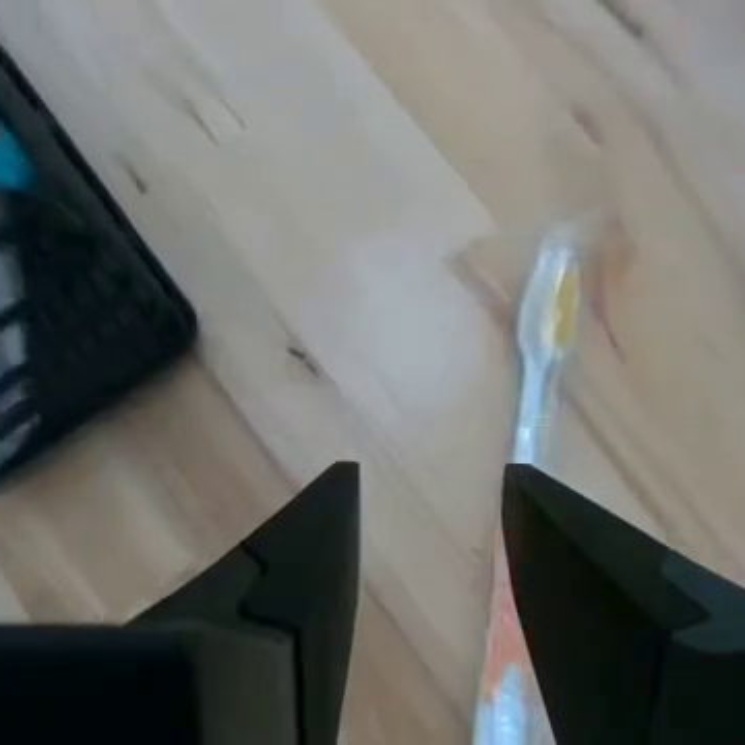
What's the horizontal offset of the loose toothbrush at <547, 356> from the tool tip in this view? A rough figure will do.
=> Approximately 4 centimetres to the right.
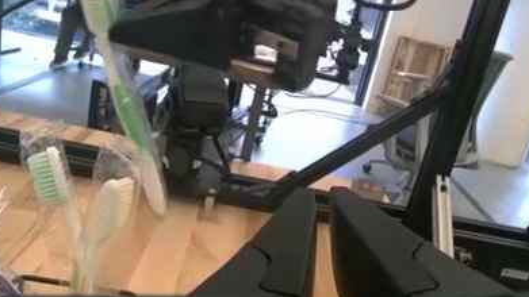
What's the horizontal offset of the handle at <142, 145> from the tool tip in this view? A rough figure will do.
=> Approximately 10 centimetres to the left.
